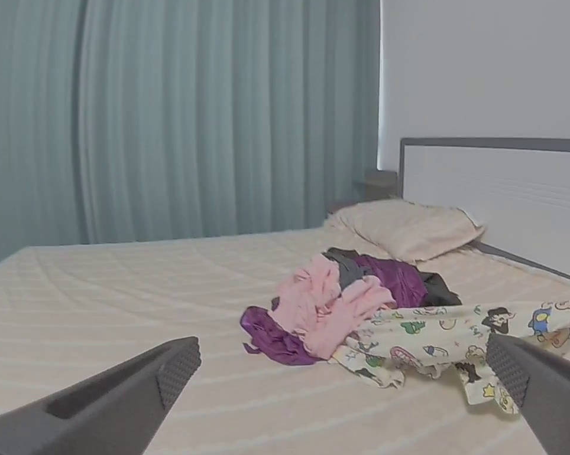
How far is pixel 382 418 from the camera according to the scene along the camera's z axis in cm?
44.1

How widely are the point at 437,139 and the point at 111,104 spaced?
168.5cm

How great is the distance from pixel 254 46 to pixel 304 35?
31.0cm

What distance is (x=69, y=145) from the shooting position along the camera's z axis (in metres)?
1.48

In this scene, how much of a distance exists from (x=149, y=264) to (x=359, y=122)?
1459 mm

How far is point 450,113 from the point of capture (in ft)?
3.90

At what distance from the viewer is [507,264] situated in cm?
90.5

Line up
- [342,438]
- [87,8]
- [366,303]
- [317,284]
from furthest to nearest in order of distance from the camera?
[87,8] → [317,284] → [366,303] → [342,438]

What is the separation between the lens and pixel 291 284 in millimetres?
872

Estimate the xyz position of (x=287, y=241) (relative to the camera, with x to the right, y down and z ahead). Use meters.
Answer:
(0.010, 0.063, 1.370)

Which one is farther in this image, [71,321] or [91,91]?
[91,91]

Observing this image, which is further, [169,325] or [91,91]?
[91,91]

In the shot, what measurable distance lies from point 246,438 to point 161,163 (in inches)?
59.09

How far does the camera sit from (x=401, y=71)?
152.6 cm

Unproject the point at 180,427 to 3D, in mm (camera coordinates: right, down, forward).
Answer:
(-177, 323, 452)

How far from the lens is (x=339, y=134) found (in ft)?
6.06

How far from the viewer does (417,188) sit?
146.6 cm

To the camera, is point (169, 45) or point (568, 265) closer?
point (568, 265)

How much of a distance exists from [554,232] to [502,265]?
0.22m

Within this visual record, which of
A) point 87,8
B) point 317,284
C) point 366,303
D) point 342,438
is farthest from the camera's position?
point 87,8

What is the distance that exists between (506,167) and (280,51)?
4.458ft

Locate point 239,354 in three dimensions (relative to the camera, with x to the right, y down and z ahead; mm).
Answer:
(-101, 268, 637)

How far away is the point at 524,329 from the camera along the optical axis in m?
0.29
